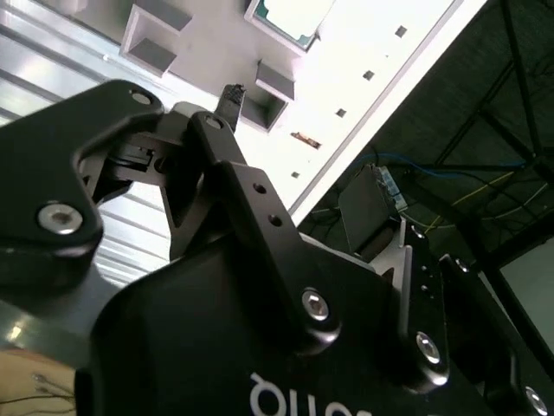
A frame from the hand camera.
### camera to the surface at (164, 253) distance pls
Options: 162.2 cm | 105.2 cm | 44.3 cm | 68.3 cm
44.3 cm

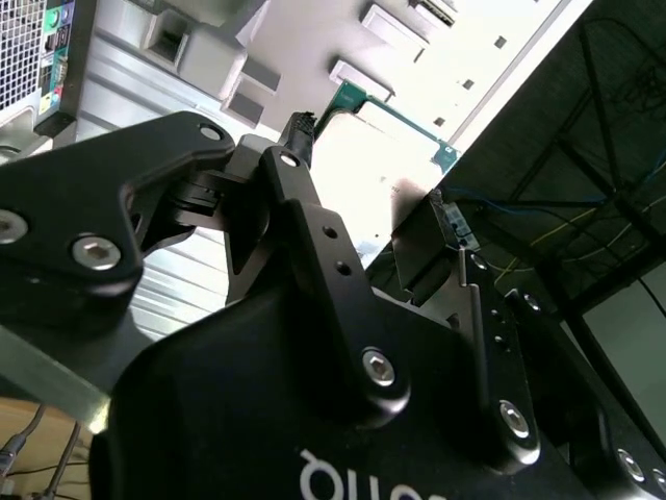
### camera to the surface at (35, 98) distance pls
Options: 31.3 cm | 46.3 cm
31.3 cm

